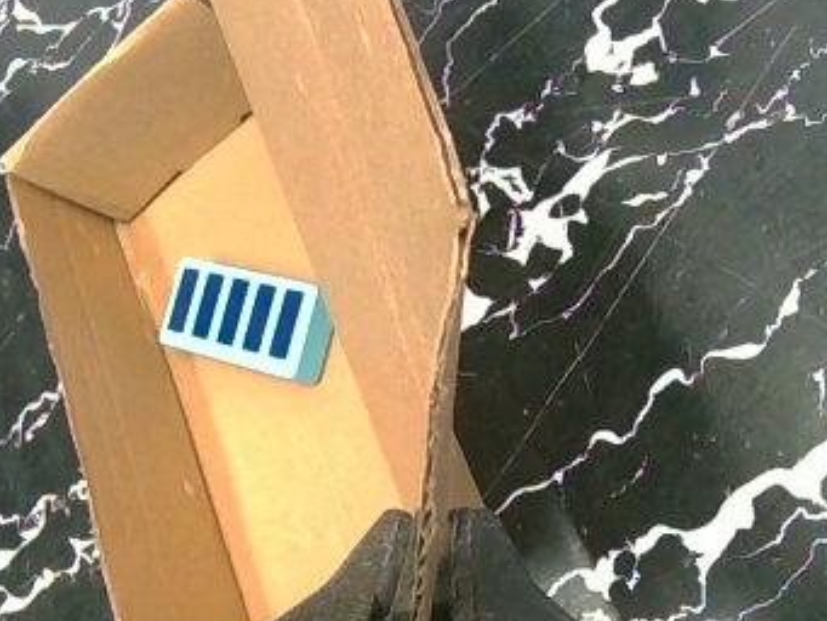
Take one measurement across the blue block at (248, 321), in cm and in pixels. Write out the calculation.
Actual span: about 2.9 cm
Opposite edges: (238, 365), (261, 273)
Apparent span = sqrt((261 - 238)^2 + (365 - 273)^2) = 95 px
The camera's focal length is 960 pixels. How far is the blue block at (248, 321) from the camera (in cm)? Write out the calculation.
Distance from the camera = focal length * actual span / apparent span = 960 * 2.9 / 95 = 29.3 cm
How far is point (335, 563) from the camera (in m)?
0.283
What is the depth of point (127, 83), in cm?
29.0
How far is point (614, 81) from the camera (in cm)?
26.6
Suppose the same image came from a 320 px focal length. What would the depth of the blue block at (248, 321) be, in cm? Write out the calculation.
Distance from the camera = focal length * actual span / apparent span = 320 * 2.9 / 95 = 9.8 cm
